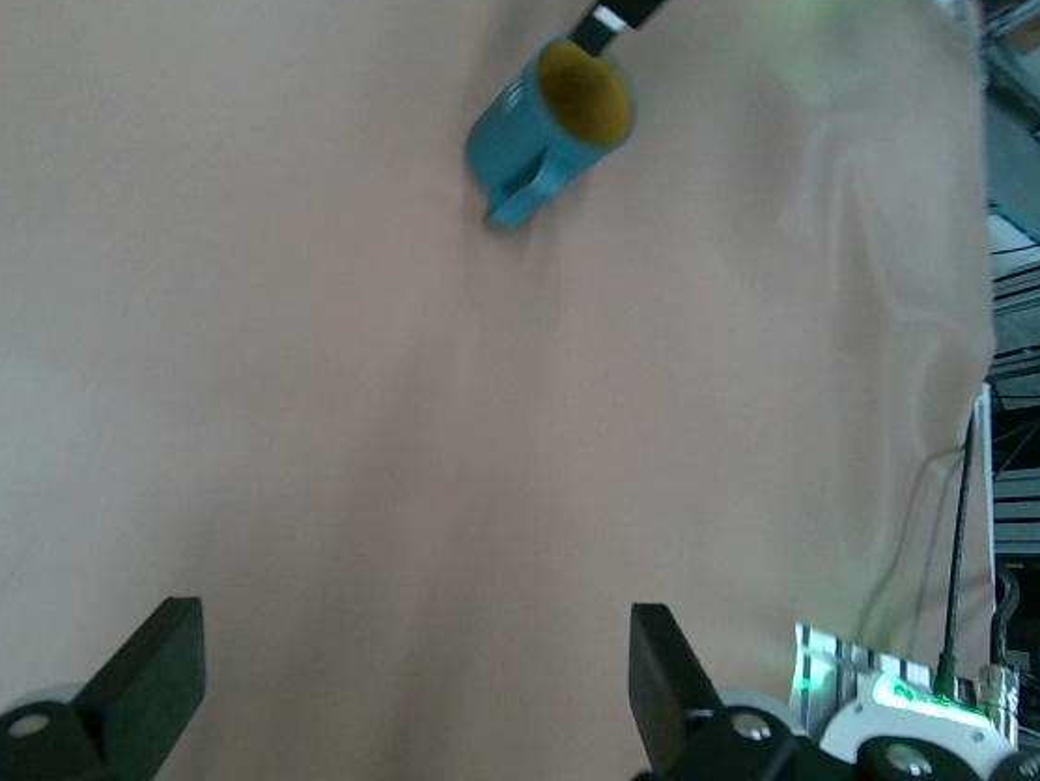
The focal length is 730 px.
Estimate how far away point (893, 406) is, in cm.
67.6
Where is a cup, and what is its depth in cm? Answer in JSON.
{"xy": [564, 113], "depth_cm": 44.8}
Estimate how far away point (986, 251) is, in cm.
83.6
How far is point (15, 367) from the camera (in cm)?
35.3
